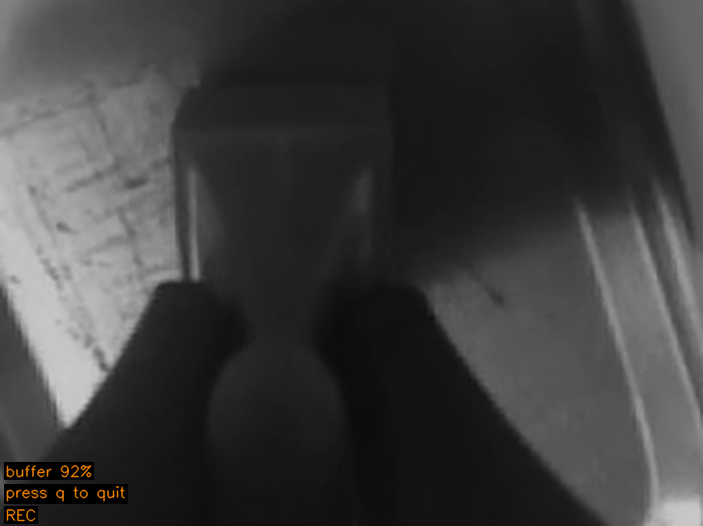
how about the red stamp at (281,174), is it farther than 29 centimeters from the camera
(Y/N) N
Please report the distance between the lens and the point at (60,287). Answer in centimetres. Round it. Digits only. 14
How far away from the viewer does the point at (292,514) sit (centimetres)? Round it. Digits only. 10
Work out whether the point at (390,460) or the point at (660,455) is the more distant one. point at (660,455)
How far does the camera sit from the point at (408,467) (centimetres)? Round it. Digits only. 9
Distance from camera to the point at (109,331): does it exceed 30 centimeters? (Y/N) N
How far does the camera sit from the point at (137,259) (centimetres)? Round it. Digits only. 14
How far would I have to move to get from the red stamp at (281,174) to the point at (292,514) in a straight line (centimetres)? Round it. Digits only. 3
